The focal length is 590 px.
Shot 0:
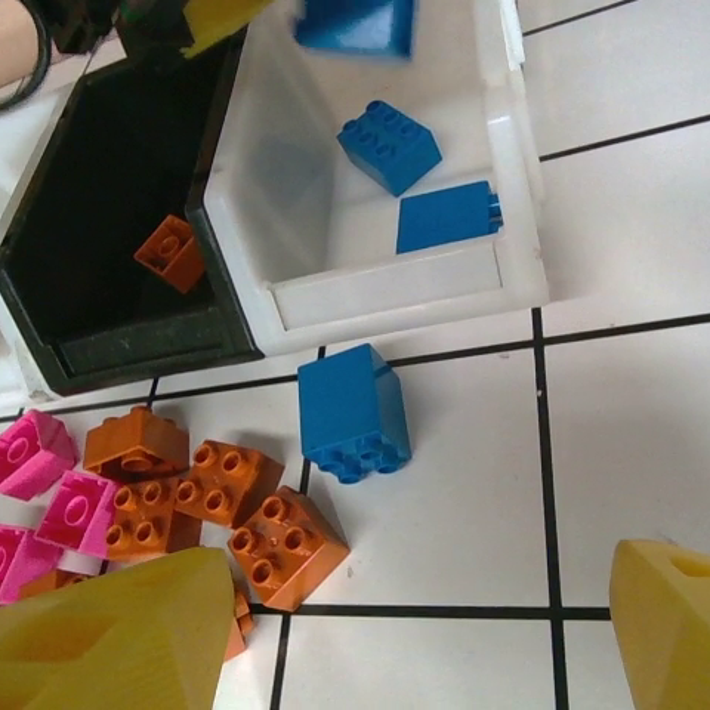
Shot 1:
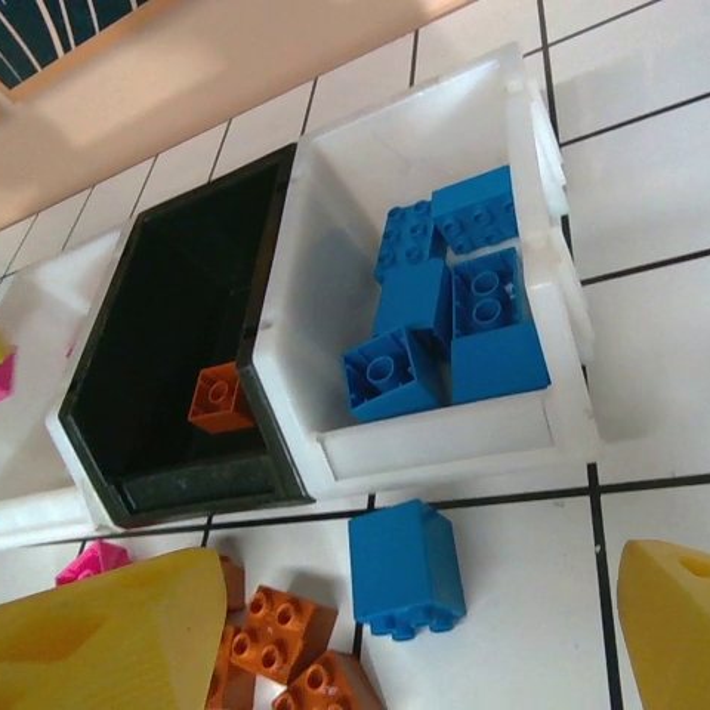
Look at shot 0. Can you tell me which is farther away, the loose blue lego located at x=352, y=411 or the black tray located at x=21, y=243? black tray
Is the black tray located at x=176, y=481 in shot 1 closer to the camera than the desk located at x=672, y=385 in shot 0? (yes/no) No
